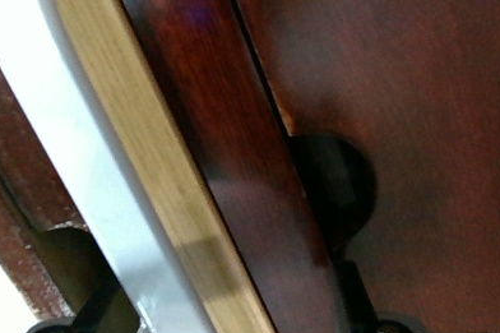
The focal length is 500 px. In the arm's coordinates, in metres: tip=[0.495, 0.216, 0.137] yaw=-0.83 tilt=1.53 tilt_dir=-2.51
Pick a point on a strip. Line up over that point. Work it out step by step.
Strip: at (140, 130)
Going straight down, the gripper lands at: (228, 257)
Gap right in the picture ≈ -0.049 m
Gap up in the picture ≈ 0.026 m
Picture right, in the arm's axes = (cos(yaw), sin(yaw)) = (cos(-0.83), sin(-0.83)) = (0.675, -0.738)
Picture up, in the arm's axes = (-sin(yaw), cos(yaw)) = (0.738, 0.675)
Move = gap right * picture right + gap up * picture up = -0.049 * (0.675, -0.738) + 0.026 * (0.738, 0.675) = (-0.014, 0.054) m
Goal = tip + move = (0.495, 0.216) + (-0.014, 0.054) = (0.481, 0.270) m
Distance to move = sqrt((-0.014)^2 + 0.054^2) = 0.056 m
Lined up to begin with (within 0.02 m)? 0.056 >= 0.02, so no
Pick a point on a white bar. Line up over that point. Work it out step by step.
White bar: at (72, 130)
Going straight down, the gripper lands at: (228, 257)
Gap right in the picture ≈ -0.055 m
Gap up in the picture ≈ 0.056 m
Picture right, in the arm's axes = (cos(yaw), sin(yaw)) = (cos(-0.83), sin(-0.83)) = (0.675, -0.738)
Picture up, in the arm's axes = (-sin(yaw), cos(yaw)) = (0.738, 0.675)
Move = gap right * picture right + gap up * picture up = -0.055 * (0.675, -0.738) + 0.056 * (0.738, 0.675) = (0.004, 0.078) m
Goal = tip + move = (0.495, 0.216) + (0.004, 0.078) = (0.499, 0.294) m
Distance to move = sqrt(0.004^2 + 0.078^2) = 0.078 m
Lined up to begin with (within 0.02 m)? 0.078 >= 0.02, so no
